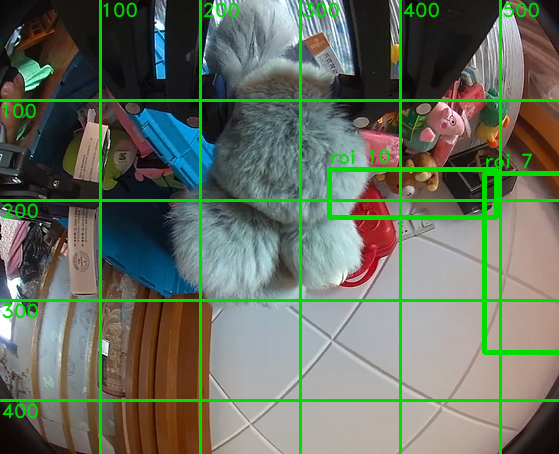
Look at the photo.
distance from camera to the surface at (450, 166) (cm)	51.6
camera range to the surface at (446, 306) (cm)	41.9
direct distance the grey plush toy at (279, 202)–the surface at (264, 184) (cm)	0.8
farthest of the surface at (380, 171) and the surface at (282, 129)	surface at (380, 171)
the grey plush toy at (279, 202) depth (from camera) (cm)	7.8
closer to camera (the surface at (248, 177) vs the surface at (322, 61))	surface at (248, 177)
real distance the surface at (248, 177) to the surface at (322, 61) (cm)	43.0
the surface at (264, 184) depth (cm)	7.7
